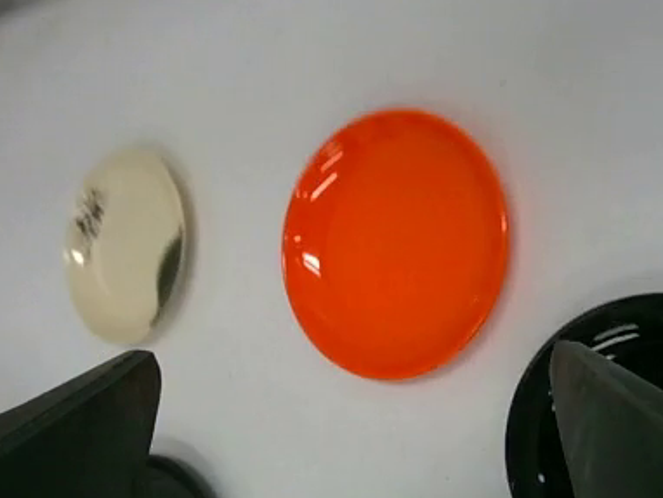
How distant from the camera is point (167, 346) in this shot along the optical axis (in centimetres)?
51.1

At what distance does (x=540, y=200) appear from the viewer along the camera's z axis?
1.117 ft

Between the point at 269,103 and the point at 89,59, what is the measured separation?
0.229 m

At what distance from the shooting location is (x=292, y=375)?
0.434 metres

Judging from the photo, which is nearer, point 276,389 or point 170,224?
point 276,389

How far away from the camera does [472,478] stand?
35.1 cm

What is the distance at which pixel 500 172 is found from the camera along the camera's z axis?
355mm

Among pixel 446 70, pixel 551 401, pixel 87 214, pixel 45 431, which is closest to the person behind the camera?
pixel 45 431

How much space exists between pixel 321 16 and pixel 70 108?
0.285m

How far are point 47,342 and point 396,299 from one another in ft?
1.207

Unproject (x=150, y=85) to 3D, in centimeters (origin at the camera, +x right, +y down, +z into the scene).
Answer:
(-14.1, -12.7, 54.9)

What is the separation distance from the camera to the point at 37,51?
0.665 m

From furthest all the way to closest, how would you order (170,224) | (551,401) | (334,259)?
1. (170,224)
2. (334,259)
3. (551,401)

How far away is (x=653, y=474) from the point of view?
91 millimetres

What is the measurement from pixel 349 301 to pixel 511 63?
16.0cm

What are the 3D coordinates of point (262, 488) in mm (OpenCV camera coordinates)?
(-44, 155, 442)

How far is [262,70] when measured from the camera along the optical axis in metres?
0.472

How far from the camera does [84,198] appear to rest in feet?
1.882

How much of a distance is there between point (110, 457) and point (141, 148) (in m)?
0.440

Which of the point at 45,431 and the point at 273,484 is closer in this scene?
the point at 45,431

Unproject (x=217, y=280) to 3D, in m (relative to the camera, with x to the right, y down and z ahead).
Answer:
(-0.078, 0.022, 0.483)

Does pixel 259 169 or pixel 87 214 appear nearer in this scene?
pixel 259 169

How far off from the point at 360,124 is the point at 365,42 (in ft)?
0.181
